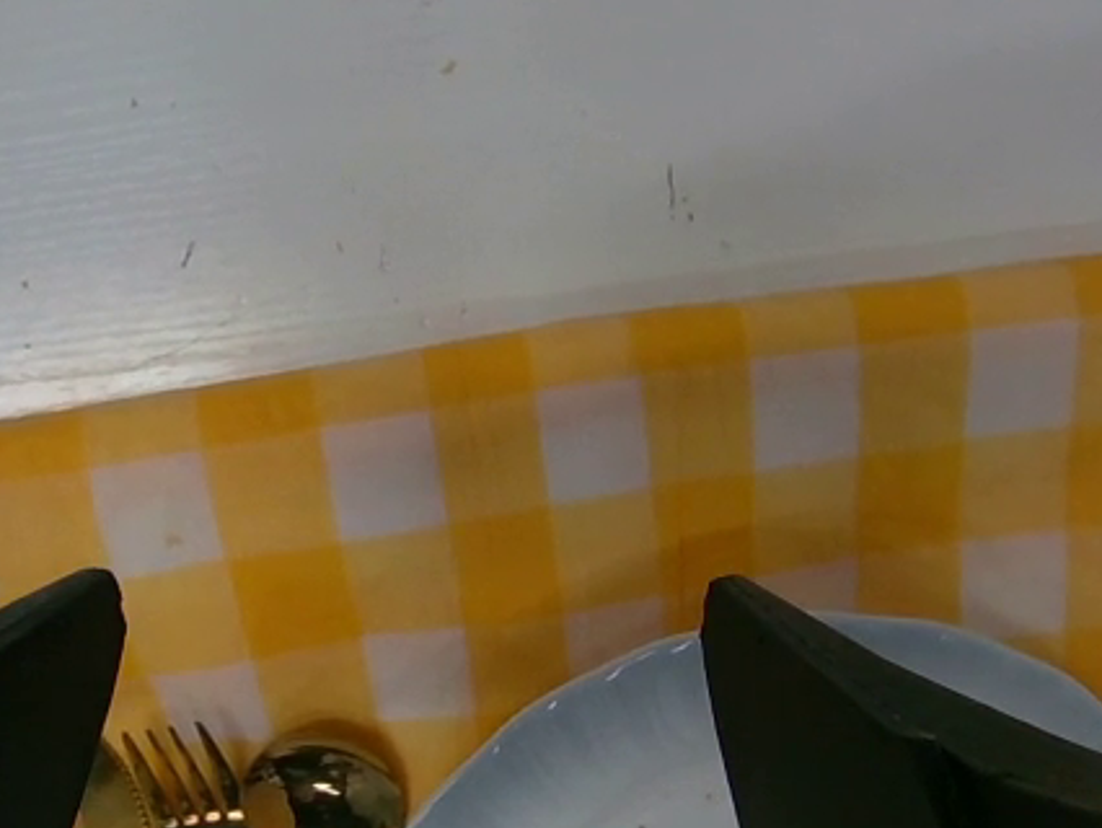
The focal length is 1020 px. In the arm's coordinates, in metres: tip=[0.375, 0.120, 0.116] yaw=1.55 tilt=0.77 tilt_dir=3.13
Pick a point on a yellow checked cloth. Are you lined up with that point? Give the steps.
Yellow checked cloth: pixel (404, 539)
Going straight down, the gripper lands at: (426, 517)
Gap right in the picture ≈ -0.005 m
Gap up in the picture ≈ -0.005 m
Picture right, in the arm's axes = (cos(yaw), sin(yaw)) = (cos(1.55), sin(1.55)) = (0.021, 1.000)
Picture up, in the arm's axes = (-sin(yaw), cos(yaw)) = (-1.000, 0.021)
Move = gap right · picture right + gap up · picture up = -0.005 · (0.021, 1.000) + (-0.005) · (-1.000, 0.021) = (0.005, -0.005) m
New position = tip + move = (0.375, 0.120) + (0.005, -0.005) = (0.380, 0.115) m
Length of the move = √(0.005² + (-0.005)²) = 0.007 m
Lined up (within 0.02 m)? 0.007 < 0.02, so yes
